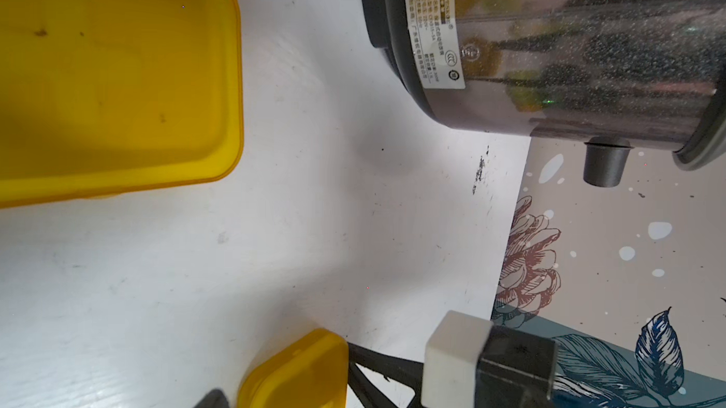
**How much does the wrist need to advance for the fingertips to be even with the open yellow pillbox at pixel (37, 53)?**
The open yellow pillbox at pixel (37, 53) is 0.039 m ahead.

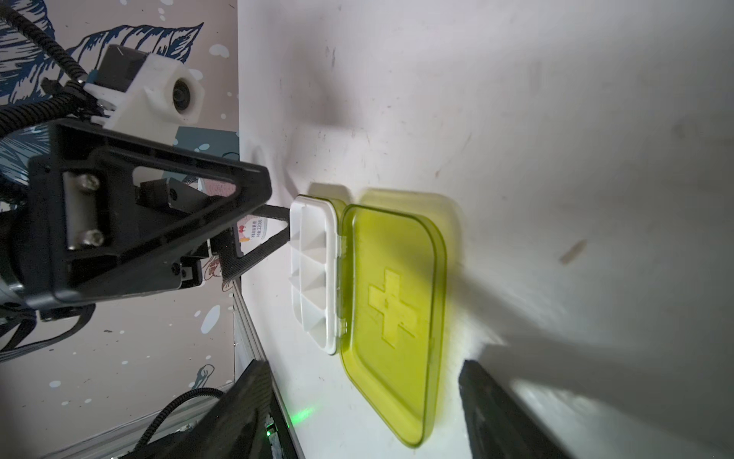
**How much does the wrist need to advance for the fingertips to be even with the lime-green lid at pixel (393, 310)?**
The lime-green lid at pixel (393, 310) is 0.036 m ahead.

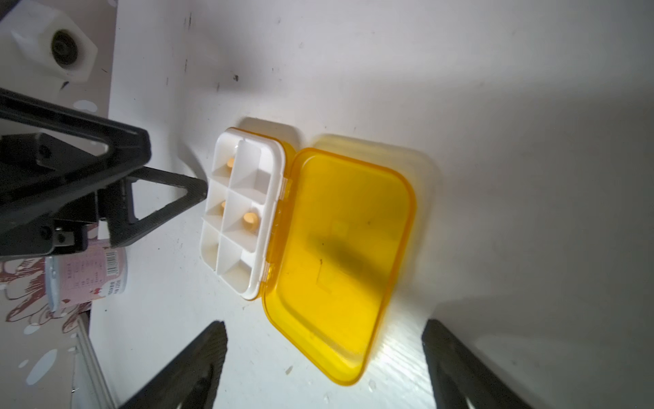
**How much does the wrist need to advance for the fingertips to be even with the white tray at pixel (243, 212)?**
The white tray at pixel (243, 212) is 0.069 m ahead.

